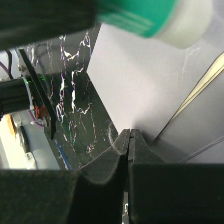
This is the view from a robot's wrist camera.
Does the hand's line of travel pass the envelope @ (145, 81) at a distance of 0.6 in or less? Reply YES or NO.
NO.

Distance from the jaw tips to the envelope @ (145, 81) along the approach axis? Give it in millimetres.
The envelope @ (145, 81) is 13 mm ahead.

